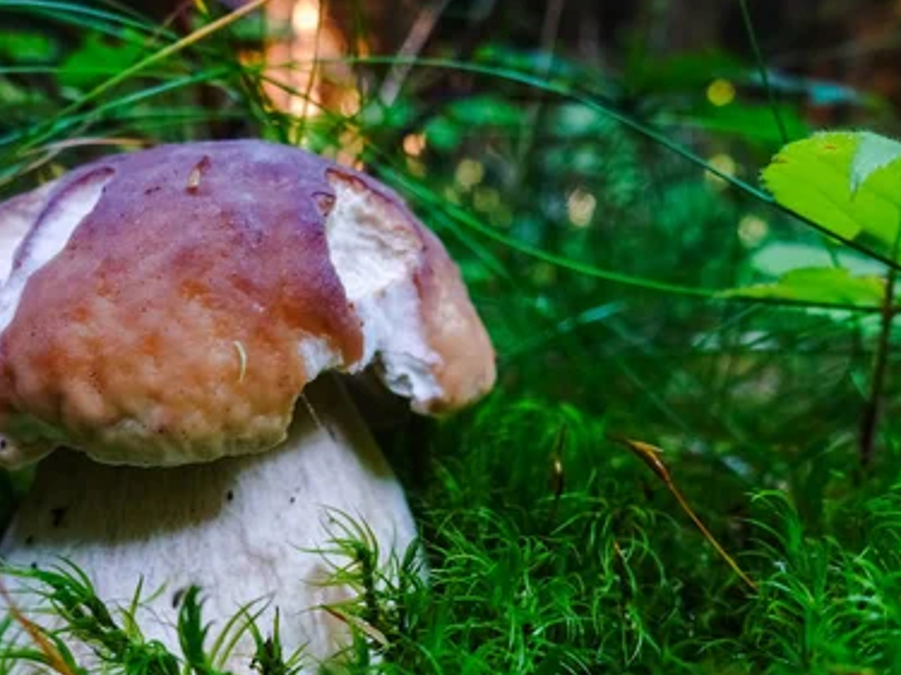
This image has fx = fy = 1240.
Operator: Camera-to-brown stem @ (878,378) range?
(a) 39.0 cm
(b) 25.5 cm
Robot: (b) 25.5 cm
